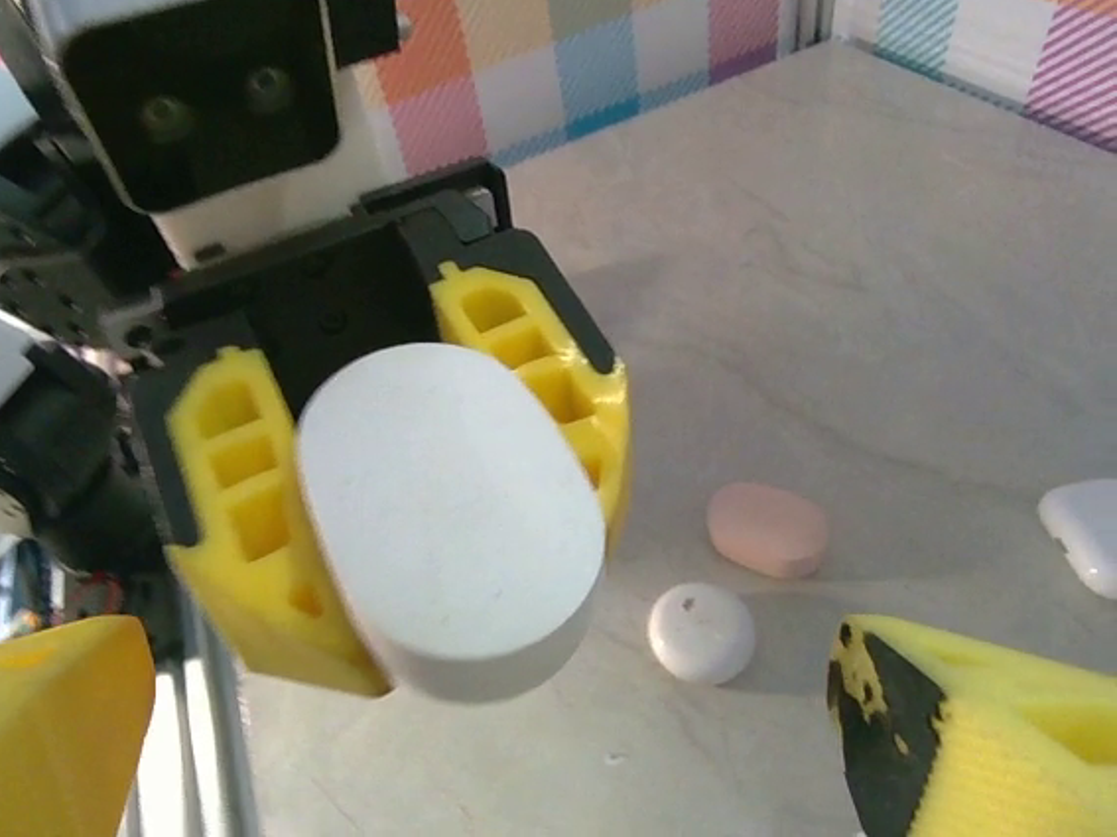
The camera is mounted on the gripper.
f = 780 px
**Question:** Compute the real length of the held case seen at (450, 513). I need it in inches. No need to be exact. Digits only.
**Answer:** 2

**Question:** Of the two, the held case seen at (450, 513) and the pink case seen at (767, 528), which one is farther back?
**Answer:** pink case

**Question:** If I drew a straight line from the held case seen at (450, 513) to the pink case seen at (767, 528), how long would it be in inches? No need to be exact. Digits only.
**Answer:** 13

